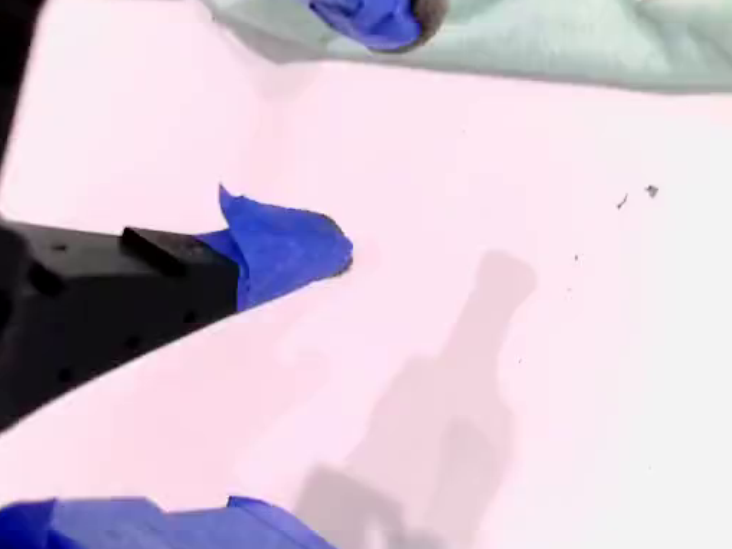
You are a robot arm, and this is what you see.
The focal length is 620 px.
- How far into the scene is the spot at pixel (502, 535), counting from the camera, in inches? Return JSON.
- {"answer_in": 6.3}
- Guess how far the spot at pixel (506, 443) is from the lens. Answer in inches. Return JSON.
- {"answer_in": 6.6}
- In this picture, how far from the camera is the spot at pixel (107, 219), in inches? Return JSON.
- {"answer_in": 10.9}
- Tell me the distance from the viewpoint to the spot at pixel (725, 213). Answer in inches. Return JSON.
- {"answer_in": 6.3}
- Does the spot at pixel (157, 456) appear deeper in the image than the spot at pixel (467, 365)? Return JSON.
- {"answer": true}
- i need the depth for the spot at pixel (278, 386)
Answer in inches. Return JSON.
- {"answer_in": 8.2}
